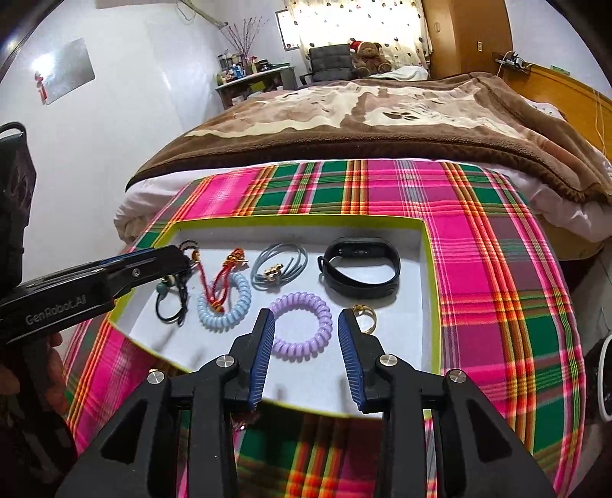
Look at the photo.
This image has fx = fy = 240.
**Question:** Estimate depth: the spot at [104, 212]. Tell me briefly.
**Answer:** Roughly 40.4 in from the viewpoint.

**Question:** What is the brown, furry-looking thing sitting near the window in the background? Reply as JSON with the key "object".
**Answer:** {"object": "teddy bear"}

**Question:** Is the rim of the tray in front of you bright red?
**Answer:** No, it's green.

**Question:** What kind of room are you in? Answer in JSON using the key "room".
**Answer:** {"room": "bedroom"}

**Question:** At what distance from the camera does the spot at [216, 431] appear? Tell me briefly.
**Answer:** Somewhere near 1.8 in.

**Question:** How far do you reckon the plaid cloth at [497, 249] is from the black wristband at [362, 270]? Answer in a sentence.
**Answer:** I'd say 5.6 in.

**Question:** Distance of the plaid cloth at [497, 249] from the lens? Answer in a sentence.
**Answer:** That's 6.8 in.

